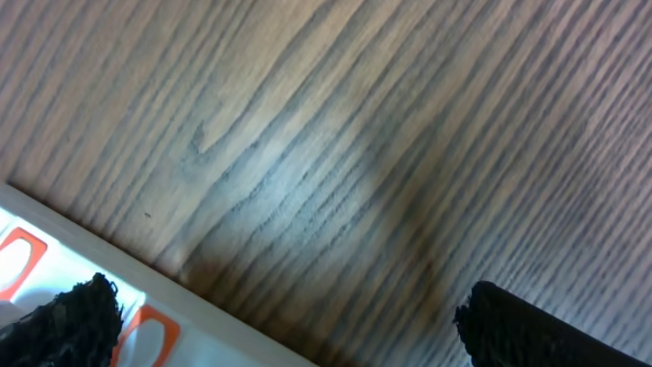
Operator: Where along the depth axis is the white power strip at column 23, row 253, counting from the camera?
Robot: 4.6 in.
Operator: To center the gripper on the white power strip at column 23, row 253, go left or right?
Robot: Left, that's it.
